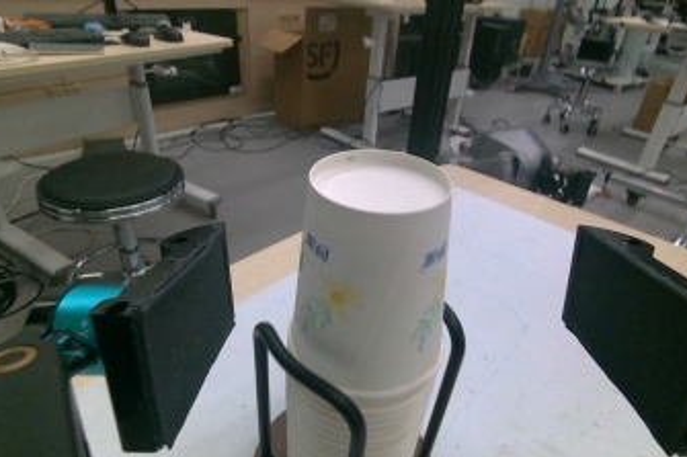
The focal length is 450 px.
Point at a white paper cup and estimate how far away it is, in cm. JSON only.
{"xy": [366, 326], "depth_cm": 16.5}
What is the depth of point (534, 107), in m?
3.392
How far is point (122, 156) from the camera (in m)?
1.142
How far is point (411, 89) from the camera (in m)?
2.310
